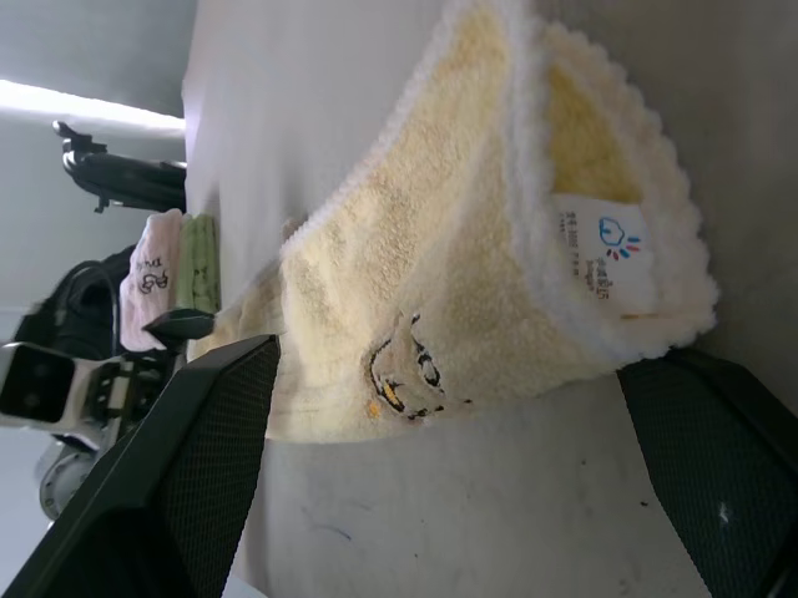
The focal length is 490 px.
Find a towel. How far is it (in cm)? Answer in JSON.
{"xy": [147, 287], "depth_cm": 52.8}
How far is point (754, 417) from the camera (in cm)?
6.5
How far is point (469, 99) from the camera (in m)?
0.12
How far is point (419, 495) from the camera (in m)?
0.17
